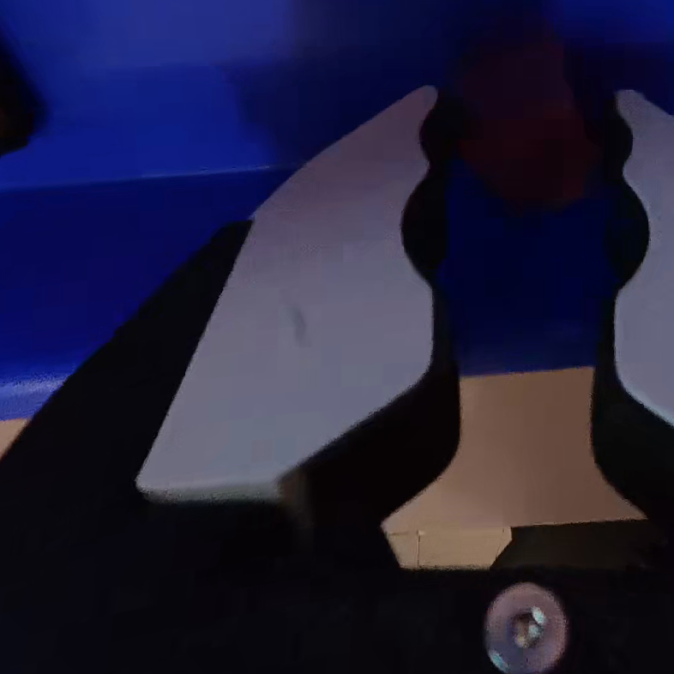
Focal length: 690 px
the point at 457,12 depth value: 12 cm
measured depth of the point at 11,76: 15 cm
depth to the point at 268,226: 10 cm
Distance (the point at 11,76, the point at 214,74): 4 cm
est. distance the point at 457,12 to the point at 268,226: 6 cm
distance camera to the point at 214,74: 15 cm
